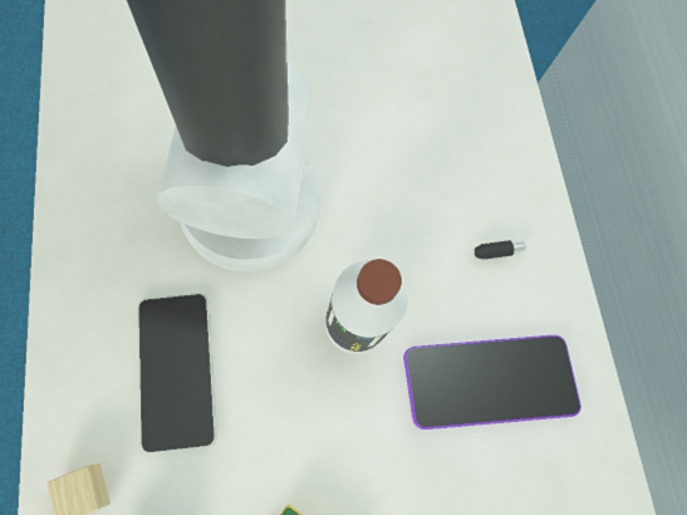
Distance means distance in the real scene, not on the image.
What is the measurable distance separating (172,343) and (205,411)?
0.07m

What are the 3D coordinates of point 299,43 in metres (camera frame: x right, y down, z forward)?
(-0.051, -0.245, 0.648)

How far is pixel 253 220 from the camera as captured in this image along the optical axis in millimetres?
451

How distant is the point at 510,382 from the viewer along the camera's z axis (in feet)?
1.80

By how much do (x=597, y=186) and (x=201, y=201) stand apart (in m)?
0.72

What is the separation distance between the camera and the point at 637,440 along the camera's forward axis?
36.07 inches

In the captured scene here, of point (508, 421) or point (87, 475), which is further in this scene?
point (508, 421)

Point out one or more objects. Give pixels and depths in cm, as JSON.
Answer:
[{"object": "plug", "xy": [497, 249], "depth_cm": 57.9}, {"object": "bottle", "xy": [366, 305], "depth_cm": 41.9}, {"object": "phone", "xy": [490, 382], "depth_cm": 54.8}]

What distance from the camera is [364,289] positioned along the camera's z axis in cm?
39.9

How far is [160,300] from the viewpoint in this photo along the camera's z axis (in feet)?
1.78

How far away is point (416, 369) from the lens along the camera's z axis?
1.789 feet

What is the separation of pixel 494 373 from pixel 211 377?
260 millimetres

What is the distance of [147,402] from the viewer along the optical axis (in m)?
0.52

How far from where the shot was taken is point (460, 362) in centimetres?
55.1

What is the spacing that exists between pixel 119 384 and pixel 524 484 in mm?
375

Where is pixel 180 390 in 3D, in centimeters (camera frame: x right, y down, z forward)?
(-15.0, 12.1, 52.1)
